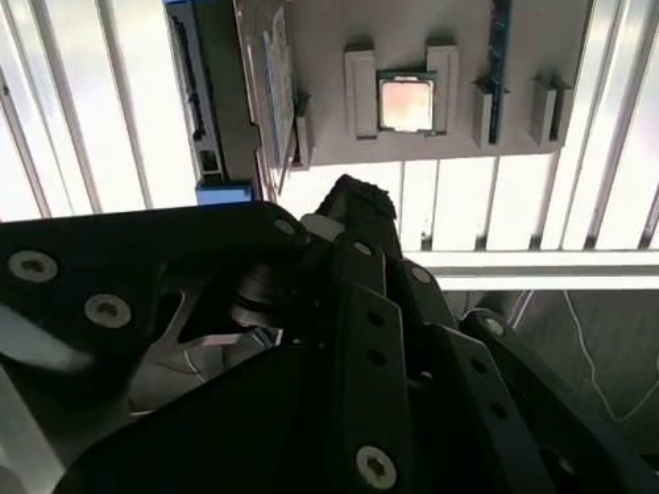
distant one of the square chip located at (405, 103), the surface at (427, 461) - the square chip located at (405, 103)
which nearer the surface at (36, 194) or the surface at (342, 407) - the surface at (342, 407)
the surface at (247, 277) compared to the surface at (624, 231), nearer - the surface at (247, 277)
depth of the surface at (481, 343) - 10.4cm
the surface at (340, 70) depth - 31.2cm
